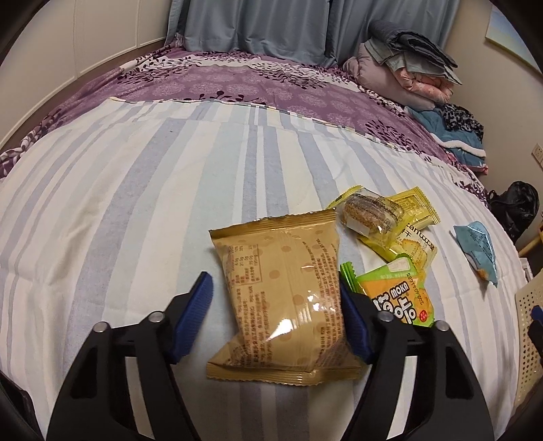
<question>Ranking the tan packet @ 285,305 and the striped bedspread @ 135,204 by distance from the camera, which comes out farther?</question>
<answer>the striped bedspread</answer>
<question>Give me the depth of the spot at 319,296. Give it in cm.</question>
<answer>8.9 cm</answer>
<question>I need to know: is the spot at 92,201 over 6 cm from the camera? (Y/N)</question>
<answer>Y</answer>
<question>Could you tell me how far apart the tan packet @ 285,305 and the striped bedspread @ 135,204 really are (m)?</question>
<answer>0.144 m</answer>
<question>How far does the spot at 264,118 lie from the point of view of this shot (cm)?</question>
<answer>41.0 cm</answer>
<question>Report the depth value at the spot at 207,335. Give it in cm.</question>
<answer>10.3 cm</answer>
